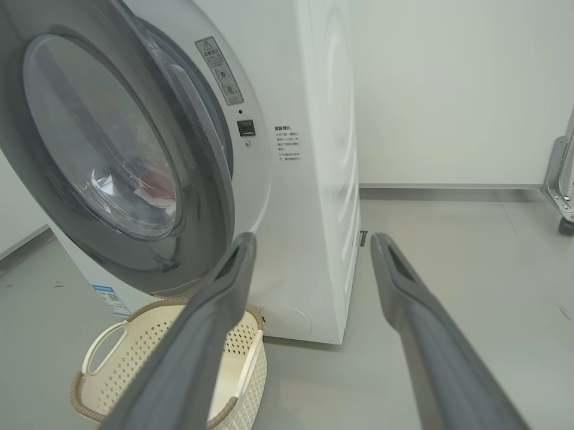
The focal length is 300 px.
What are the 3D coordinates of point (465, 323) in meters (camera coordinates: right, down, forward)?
(0.348, 0.211, 0.542)

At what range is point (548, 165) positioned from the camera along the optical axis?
0.75 meters

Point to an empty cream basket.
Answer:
(242,334)

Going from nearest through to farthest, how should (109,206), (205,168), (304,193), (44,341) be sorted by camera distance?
(205,168) < (304,193) < (109,206) < (44,341)

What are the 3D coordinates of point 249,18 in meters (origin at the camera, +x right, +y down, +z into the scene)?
(-0.037, -0.195, 0.306)

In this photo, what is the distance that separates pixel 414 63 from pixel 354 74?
0.15 metres

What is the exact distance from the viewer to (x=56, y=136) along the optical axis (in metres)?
0.49

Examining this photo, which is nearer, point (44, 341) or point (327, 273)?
point (327, 273)

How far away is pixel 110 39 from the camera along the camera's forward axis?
255mm

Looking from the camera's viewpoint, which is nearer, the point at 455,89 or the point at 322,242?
the point at 322,242

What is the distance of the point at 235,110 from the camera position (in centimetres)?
37.2

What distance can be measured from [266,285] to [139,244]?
221mm

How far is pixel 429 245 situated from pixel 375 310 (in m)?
0.28

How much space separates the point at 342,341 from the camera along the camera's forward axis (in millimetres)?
539

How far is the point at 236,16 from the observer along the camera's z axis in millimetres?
309

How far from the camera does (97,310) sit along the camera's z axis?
786 mm

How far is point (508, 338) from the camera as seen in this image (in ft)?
1.62

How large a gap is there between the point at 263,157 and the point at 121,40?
18.9 cm

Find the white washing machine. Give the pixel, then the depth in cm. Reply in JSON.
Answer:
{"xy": [308, 209], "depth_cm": 40.4}

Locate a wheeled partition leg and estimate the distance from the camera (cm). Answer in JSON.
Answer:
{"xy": [564, 224], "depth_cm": 67.9}
